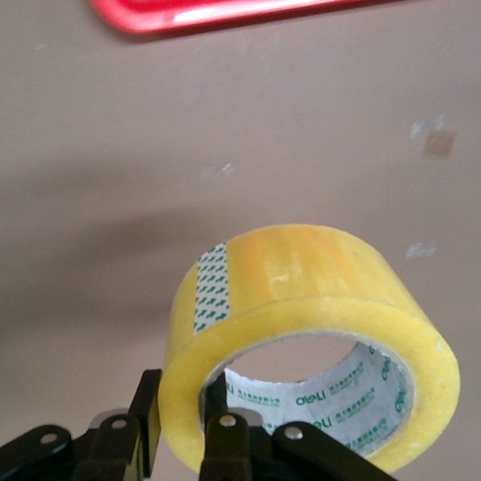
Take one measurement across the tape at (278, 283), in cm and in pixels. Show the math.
True size ≈ 9.3 cm
Opposite edges: (168, 347), (450, 348)
Apparent size = √((450 - 168)² + (348 - 347)²) = 282 px
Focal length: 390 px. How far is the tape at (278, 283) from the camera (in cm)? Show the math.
Distance = focal length · true size / apparent size = 390 · 9.3 / 282 = 12.9 cm
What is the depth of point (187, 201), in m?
0.364
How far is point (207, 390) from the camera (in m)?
0.140
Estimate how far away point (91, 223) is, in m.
0.357
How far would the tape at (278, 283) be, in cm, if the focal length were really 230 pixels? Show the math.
Distance = focal length · true size / apparent size = 230 · 9.3 / 282 = 7.6 cm
